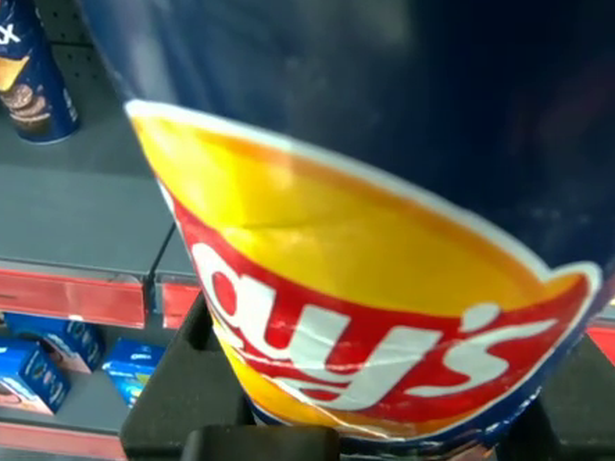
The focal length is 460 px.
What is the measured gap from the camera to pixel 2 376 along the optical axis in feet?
2.073

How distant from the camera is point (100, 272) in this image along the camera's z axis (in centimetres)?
38.5

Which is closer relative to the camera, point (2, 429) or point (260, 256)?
point (260, 256)

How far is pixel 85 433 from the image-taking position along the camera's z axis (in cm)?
68.2

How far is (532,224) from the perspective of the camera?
4.3 centimetres

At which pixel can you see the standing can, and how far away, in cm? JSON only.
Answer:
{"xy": [11, 47], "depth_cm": 47.2}

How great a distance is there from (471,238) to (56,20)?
0.650 m

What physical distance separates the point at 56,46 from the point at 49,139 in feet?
0.464

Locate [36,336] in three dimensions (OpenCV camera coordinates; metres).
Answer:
(-0.386, 0.152, 0.678)

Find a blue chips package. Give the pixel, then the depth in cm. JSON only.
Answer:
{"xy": [379, 256], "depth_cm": 4.7}

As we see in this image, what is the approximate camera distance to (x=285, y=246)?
0.048 meters

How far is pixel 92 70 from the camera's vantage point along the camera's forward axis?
58.3 cm

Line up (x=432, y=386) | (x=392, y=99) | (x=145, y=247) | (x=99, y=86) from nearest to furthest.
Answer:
(x=392, y=99)
(x=432, y=386)
(x=145, y=247)
(x=99, y=86)

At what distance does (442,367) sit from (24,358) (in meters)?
0.713

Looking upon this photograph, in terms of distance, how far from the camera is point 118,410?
0.694 m

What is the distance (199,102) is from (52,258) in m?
0.413

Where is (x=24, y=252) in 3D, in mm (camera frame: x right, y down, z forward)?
(-241, 18, 404)

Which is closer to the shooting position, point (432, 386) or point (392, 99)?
point (392, 99)

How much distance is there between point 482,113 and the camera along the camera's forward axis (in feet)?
0.116
